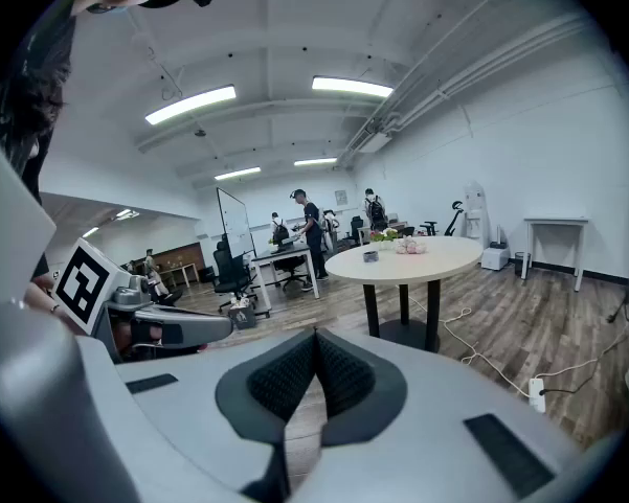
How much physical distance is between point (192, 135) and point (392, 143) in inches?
199.28

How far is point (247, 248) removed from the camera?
2642 mm

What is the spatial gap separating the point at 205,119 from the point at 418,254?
4.15 metres

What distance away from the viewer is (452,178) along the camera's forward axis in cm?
236.1

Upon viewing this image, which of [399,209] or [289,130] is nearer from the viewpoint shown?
[289,130]

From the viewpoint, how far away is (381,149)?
415.3 cm

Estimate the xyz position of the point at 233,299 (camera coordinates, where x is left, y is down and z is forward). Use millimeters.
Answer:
(1040, 623, 1881)

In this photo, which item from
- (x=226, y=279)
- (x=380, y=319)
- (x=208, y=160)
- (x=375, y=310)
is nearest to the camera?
(x=375, y=310)

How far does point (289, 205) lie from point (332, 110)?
11.011 ft

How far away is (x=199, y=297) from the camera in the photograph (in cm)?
337.7

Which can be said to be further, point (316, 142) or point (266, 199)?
point (266, 199)

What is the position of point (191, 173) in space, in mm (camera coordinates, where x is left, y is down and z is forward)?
(3812, -2422, 3888)

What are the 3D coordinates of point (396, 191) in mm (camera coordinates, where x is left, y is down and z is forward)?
(-2339, -1711, 4105)

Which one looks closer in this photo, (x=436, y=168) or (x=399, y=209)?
(x=436, y=168)

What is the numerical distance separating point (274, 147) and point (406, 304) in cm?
506.6

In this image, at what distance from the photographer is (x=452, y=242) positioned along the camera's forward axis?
2.901 ft

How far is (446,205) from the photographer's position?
8.772 feet

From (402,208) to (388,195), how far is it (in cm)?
70.0

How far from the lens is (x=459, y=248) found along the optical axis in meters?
0.72

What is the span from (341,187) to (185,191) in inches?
220.83

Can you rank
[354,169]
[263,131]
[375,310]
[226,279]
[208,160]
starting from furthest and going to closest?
[354,169], [208,160], [263,131], [226,279], [375,310]

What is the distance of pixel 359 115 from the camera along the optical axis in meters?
2.98

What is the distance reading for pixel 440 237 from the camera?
1080 mm
